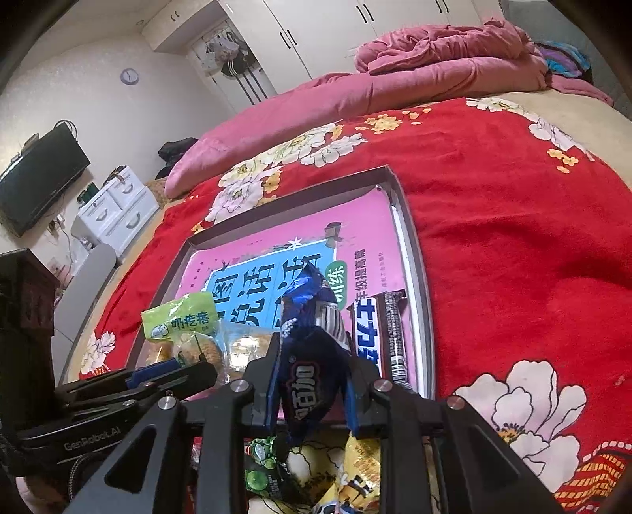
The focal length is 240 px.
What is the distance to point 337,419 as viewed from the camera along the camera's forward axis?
0.104 metres

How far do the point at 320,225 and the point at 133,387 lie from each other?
0.229 m

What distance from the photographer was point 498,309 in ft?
0.392

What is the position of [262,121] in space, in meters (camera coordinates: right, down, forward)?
(-0.139, -0.423, 0.554)

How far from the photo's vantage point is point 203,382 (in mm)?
135

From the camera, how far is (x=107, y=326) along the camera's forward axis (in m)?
0.362

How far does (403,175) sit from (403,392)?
230 mm

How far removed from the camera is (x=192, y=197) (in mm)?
598

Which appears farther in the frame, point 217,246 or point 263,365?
point 217,246

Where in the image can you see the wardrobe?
(316,31)

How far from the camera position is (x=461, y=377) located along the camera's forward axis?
0.353 ft

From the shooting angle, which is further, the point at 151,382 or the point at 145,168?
the point at 145,168

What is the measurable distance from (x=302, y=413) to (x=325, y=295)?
0.171 ft

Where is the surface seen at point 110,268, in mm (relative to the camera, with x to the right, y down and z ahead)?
(-1186, -51, 1054)

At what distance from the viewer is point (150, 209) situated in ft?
4.522

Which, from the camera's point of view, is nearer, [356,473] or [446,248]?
[356,473]

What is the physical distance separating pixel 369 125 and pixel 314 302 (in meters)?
0.393

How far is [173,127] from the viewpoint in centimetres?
190.1
